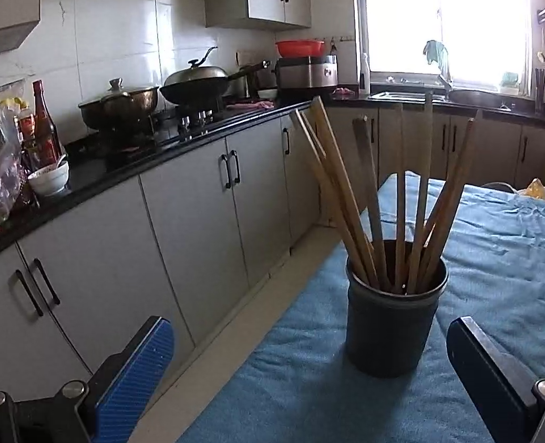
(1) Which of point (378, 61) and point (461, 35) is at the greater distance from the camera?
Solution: It's point (378, 61).
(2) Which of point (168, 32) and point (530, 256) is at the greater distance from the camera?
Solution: It's point (168, 32).
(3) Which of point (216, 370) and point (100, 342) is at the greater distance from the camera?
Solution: It's point (216, 370).
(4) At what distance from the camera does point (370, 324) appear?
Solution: The camera is 22.9 cm from point (370, 324).
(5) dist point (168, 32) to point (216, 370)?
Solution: It comes to 156.5 cm.
